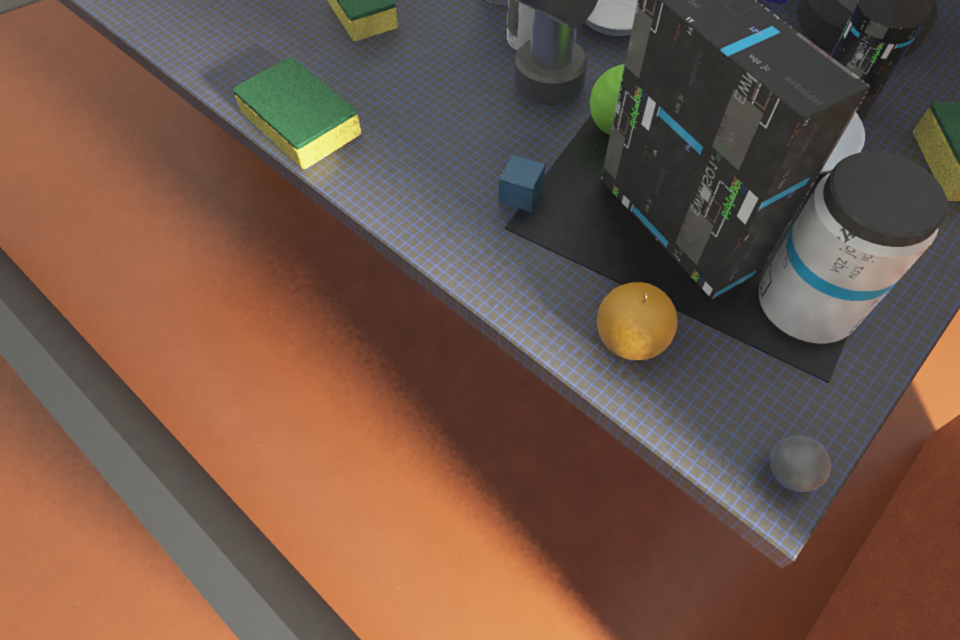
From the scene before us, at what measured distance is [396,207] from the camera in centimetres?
66.7

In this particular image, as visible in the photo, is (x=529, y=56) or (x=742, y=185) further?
(x=529, y=56)

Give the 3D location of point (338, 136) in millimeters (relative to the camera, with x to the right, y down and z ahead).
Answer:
(-142, -184, 695)

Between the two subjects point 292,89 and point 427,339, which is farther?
point 427,339

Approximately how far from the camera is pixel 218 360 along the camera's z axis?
4.681 feet

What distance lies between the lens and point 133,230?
63.24 inches

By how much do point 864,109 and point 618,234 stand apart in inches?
11.78

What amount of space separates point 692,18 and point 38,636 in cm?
133.4

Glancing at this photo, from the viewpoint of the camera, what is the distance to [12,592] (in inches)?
46.97

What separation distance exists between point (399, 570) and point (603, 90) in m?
0.890

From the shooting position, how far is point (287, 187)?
5.487 ft

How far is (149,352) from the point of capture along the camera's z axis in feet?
4.716

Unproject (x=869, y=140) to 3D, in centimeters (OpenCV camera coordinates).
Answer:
(39.8, -18.4, 70.9)

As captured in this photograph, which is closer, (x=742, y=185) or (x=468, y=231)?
(x=742, y=185)

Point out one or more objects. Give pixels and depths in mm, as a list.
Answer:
- cube (521, 183): 635 mm
- box (723, 131): 499 mm

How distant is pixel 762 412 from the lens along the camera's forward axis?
0.553 m

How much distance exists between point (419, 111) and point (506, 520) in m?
0.787

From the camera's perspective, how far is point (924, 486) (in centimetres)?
114.4
